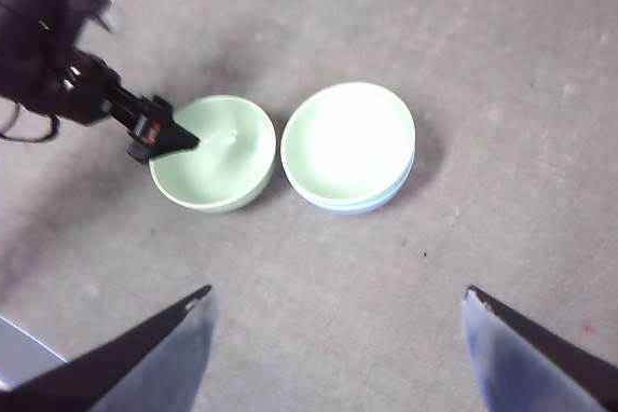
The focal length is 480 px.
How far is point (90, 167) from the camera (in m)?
0.58
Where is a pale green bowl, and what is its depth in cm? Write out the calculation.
Pixel: (220, 176)
Opposite edges: (190, 207), (246, 99)
Span in pixels = √((246 - 190)² + (207 - 99)²) = 122 px
Actual span ≈ 13.4 cm
Distance from the camera = focal length × actual span / span in pixels = 480 × 13.4 / 122 = 52.7 cm
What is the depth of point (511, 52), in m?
0.57
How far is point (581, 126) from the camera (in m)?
0.52
